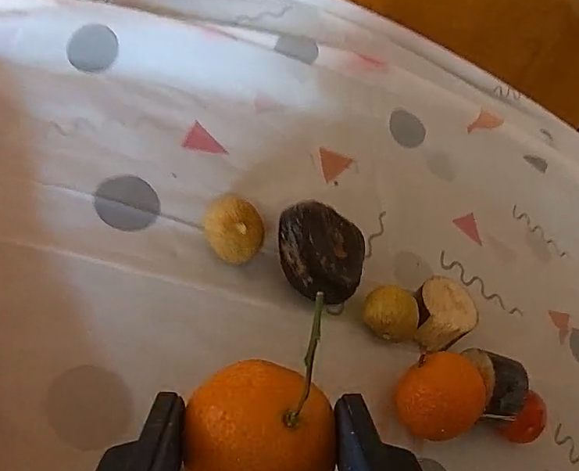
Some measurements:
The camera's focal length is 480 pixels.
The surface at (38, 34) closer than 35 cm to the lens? yes
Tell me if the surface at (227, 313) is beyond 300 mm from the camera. no
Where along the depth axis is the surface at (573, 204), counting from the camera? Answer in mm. 384
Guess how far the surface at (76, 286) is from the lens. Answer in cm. 17.5
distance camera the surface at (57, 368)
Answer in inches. 6.0
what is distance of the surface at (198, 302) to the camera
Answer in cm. 19.4
